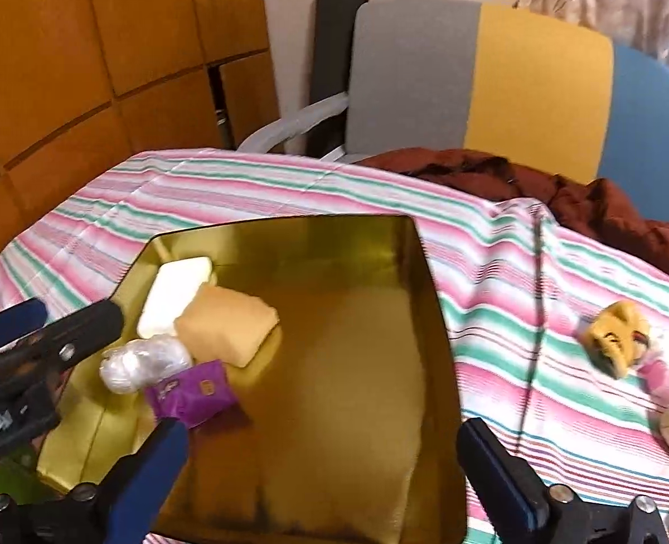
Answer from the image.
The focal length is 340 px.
**Does the tan packet appear deeper in the image than the surface at (339, 503)? Return a boolean. If it isn't there, say 'None'.**
True

**What depth does the camera see the gold tin tray at (436, 322) at in centimeters? No need to be exact. Spell it out. If it isn't there, say 'None'.**
Twenty-three centimetres.

**How far does the surface at (198, 185) lie from the point of view of this shot in centimeters? No need to be exact. Spell it out.**
Fifty-four centimetres.

**Find the depth of the white block. Measure in centimeters. No need to be exact. Spell it out. If it isn't there, say 'None'.**
Thirty-one centimetres.

